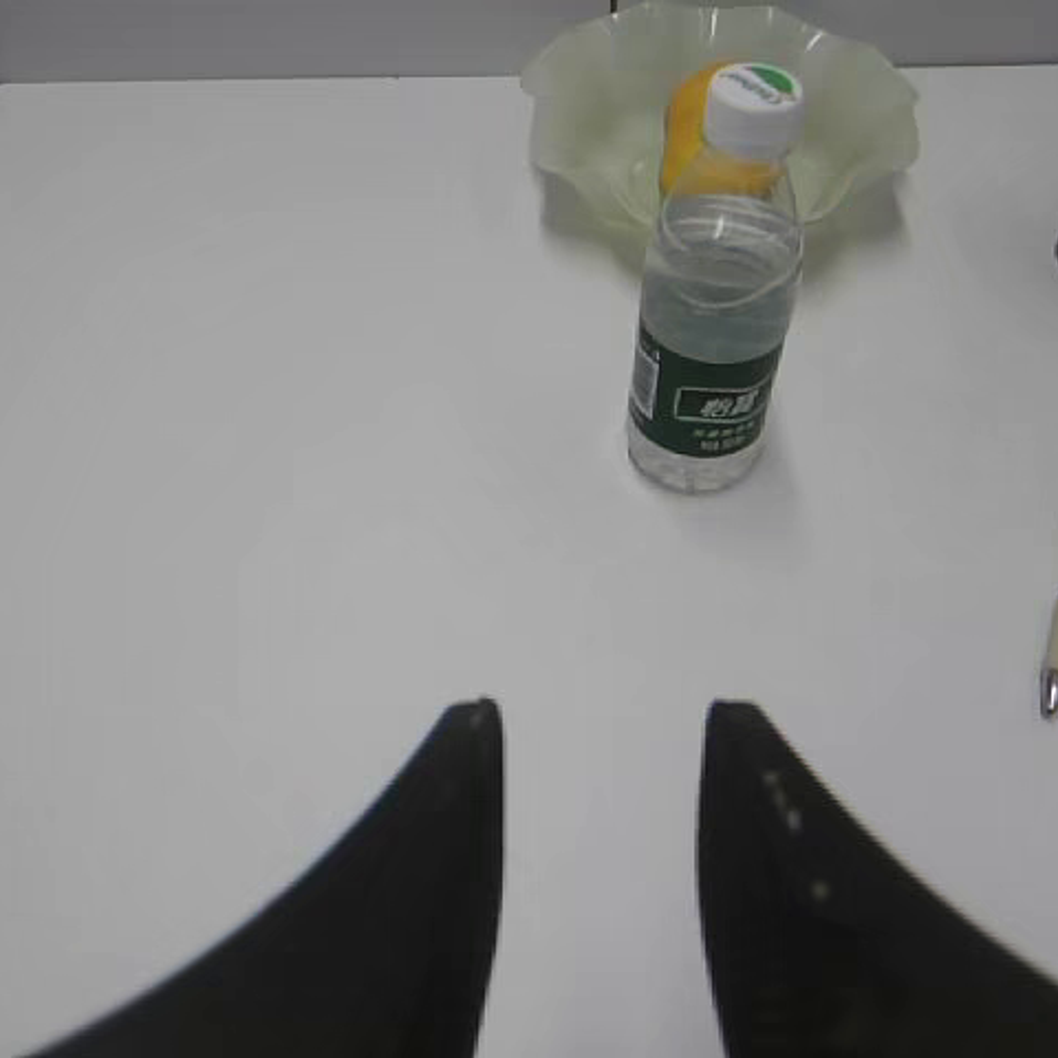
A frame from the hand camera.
### Before I pick it up, is the bottle wider than 0.08 m?
No.

### How long do you think the bottle is? Round it.
0.17 m.

### Give me the depth of the bottle. Round it.
0.37 m.

